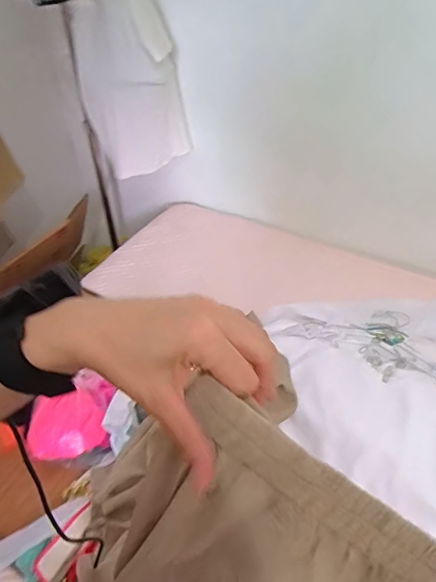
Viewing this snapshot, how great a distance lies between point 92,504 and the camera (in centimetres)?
83.9

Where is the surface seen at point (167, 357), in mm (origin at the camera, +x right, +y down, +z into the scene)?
(-30, 39, 265)

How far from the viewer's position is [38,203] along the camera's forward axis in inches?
62.71

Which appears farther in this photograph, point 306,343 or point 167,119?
point 167,119

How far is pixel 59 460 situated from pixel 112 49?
3.532ft

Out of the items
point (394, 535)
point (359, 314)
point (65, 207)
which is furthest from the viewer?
point (65, 207)

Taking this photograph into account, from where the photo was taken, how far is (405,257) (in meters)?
1.325

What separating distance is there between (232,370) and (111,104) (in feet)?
4.174

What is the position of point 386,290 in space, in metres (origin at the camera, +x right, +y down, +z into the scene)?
(0.480, -0.002, 1.260)

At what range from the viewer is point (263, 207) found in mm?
1569

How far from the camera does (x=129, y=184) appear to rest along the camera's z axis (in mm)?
1508

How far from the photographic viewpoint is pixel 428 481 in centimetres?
77.7

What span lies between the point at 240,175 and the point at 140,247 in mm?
433

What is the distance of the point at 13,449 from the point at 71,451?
14.5 centimetres

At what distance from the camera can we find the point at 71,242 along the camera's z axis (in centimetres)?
147.8

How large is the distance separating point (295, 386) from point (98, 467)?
1.380 feet

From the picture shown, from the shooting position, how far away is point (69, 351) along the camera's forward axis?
28.1cm

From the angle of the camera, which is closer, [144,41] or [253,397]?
[253,397]

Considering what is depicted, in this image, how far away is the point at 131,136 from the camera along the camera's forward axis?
4.745 ft

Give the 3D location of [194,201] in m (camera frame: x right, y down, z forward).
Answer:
(-0.085, -0.323, 1.584)

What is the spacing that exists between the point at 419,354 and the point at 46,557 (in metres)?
0.850

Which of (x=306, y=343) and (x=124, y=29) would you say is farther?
(x=124, y=29)

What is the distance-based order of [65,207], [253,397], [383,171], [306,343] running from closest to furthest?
[253,397] → [306,343] → [383,171] → [65,207]
